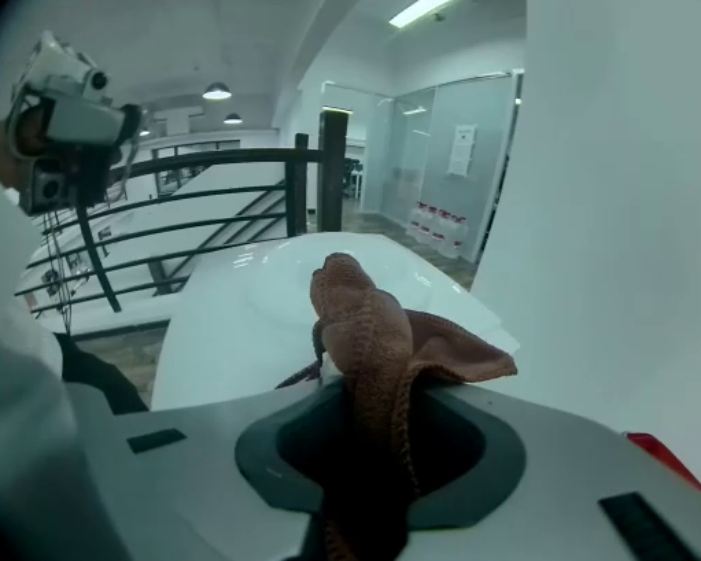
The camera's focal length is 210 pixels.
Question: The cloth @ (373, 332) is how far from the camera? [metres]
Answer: About 0.095 metres.

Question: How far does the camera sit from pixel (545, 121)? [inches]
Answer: About 6.5 inches.

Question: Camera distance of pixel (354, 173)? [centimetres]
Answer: About 442.9 centimetres.

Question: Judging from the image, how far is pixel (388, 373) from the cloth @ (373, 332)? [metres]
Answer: About 0.020 metres.

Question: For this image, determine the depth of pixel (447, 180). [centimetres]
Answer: About 251.9 centimetres.

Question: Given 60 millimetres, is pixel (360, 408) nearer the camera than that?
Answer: No.

